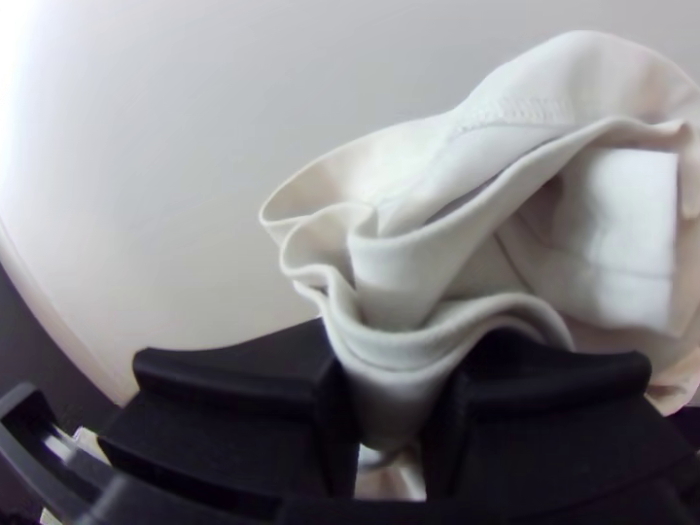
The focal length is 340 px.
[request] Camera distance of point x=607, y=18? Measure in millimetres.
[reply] 165 mm.
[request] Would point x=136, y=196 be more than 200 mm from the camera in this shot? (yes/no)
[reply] Yes.
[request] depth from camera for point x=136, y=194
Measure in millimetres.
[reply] 402 mm.
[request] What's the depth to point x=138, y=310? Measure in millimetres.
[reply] 587 mm.
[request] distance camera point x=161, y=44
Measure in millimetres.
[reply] 266 mm.
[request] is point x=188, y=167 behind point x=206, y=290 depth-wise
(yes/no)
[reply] No.
